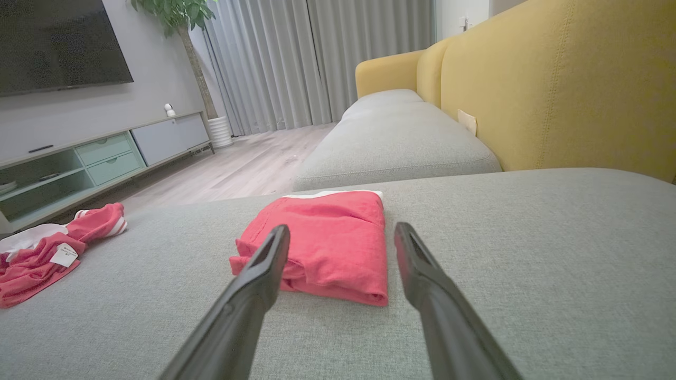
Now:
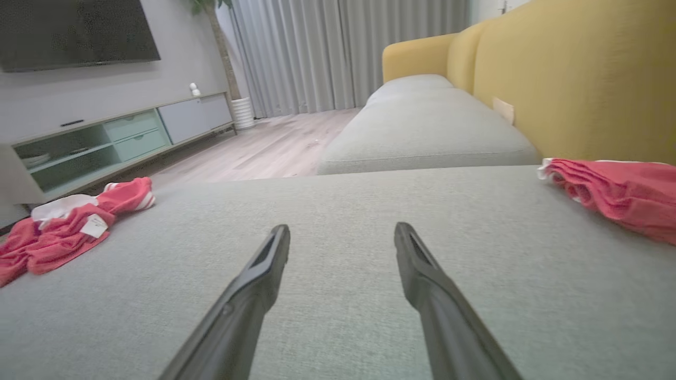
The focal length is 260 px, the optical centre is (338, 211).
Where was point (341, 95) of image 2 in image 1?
[318, 111]
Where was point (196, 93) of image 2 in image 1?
[171, 113]
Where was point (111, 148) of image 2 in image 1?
[82, 172]
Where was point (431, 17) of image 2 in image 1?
[400, 35]
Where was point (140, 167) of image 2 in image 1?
[113, 191]
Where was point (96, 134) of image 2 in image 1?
[67, 159]
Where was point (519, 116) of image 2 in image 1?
[481, 127]
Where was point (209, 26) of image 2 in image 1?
[183, 47]
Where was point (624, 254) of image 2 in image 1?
[564, 251]
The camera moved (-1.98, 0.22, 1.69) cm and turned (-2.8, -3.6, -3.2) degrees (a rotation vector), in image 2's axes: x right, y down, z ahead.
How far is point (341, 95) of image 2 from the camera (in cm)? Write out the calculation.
In image 1: (318, 111)
Lens distortion: small
Without the rotation = (318, 111) rotated by (2.8, 3.6, 3.2) degrees = (340, 96)
Disparity in x = 340 - 341 = -1 px, too small to triangulate
Depth ≈ 374.9 cm
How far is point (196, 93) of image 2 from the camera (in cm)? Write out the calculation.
In image 1: (171, 113)
Lens distortion: small
Without the rotation = (171, 113) rotated by (2.8, 3.6, 3.2) degrees = (196, 93)
Disparity in x = 196 - 196 = 0 px, too small to triangulate
Depth ≈ 297.3 cm
